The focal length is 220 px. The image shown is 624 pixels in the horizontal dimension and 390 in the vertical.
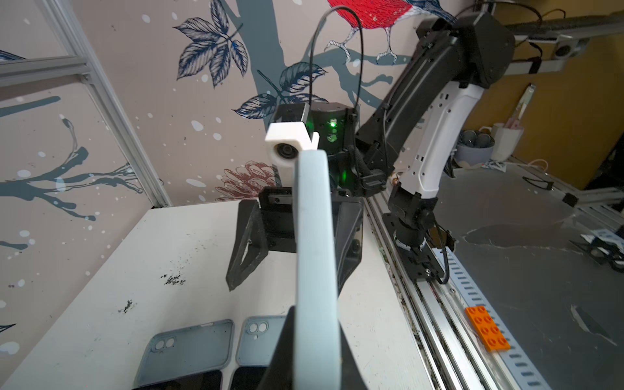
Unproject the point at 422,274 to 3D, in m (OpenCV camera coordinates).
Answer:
(0.232, 0.162, 0.455)

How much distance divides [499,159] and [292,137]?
2.953 feet

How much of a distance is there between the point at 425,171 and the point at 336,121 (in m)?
0.237

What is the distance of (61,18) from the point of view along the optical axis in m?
0.511

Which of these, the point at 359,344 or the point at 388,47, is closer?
the point at 359,344

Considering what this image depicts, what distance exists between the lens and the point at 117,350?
396 millimetres

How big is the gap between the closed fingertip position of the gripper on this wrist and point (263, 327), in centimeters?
37.5

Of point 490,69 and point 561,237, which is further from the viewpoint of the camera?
point 561,237

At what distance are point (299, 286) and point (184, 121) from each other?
735mm

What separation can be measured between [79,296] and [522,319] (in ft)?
2.946

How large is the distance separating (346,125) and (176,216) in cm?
65.8

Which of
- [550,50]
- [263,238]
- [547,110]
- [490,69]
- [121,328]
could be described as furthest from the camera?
[547,110]

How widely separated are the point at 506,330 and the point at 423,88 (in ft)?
1.304

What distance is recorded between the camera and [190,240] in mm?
607

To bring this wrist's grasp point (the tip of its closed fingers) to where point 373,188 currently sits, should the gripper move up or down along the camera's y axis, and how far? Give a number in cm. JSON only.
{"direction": "up", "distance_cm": 5.3}

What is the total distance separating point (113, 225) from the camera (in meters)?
0.628

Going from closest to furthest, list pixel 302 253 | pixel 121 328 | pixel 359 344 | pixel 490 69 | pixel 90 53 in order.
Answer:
pixel 302 253, pixel 490 69, pixel 359 344, pixel 121 328, pixel 90 53

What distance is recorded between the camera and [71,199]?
1.728 feet

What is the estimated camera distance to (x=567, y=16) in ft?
1.883

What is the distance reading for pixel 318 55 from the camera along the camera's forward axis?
57.5 centimetres

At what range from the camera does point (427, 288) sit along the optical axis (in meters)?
0.435

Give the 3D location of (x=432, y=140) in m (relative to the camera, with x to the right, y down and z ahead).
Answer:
(0.212, -0.083, 0.383)

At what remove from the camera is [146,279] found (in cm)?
51.6

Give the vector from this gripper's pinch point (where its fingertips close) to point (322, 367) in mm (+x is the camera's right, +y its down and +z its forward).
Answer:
(3, -8, -38)

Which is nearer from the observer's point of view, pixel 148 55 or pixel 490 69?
pixel 490 69

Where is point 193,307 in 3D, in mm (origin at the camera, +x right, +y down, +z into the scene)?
(-241, 225, 451)

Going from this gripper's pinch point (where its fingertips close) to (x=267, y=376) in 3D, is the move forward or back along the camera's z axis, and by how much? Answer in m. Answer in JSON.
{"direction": "back", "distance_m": 0.033}
